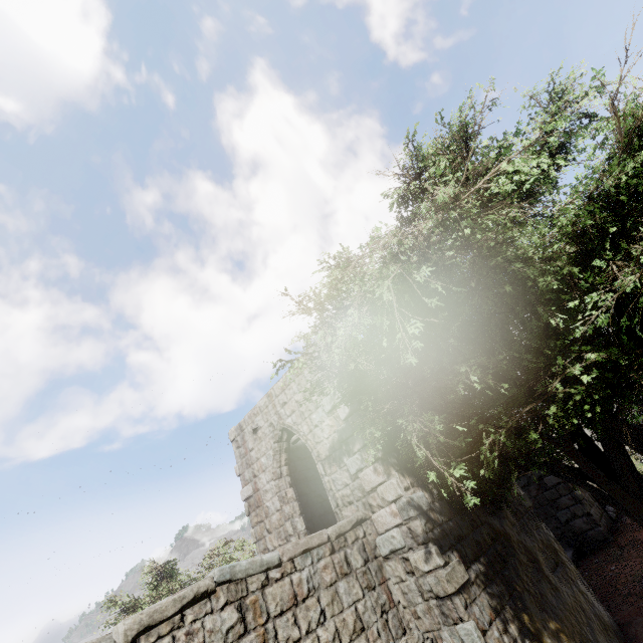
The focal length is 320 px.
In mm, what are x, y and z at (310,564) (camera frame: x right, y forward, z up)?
(-196, 5961, -4499)

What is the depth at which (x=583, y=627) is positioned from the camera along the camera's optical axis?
7.47 m

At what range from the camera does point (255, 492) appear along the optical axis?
34.3 feet

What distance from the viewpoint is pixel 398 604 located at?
255 inches

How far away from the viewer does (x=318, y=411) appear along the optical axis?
9000mm

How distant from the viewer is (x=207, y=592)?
4742 mm

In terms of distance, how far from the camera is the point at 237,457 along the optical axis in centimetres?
1152

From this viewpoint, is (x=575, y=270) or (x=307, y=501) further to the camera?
(x=307, y=501)

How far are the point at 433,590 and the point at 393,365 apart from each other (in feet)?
13.9

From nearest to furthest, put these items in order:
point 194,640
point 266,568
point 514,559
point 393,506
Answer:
1. point 194,640
2. point 266,568
3. point 393,506
4. point 514,559

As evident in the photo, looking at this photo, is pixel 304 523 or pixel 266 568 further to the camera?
pixel 304 523

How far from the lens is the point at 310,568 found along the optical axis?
5.91m

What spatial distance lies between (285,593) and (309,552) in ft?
2.72

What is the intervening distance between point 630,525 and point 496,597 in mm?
10027

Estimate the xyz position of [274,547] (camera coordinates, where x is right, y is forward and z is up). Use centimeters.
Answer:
(-137, 943, -662)

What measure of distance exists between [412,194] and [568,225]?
420 cm

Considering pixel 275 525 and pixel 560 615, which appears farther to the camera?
pixel 275 525

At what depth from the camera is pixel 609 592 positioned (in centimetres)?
979

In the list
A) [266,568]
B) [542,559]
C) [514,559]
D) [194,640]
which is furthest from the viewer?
[542,559]

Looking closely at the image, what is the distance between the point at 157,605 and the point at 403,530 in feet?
15.2

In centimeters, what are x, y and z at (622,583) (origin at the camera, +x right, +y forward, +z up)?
(921, 984, -801)

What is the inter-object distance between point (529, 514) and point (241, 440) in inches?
369

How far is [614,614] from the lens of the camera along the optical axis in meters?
9.04
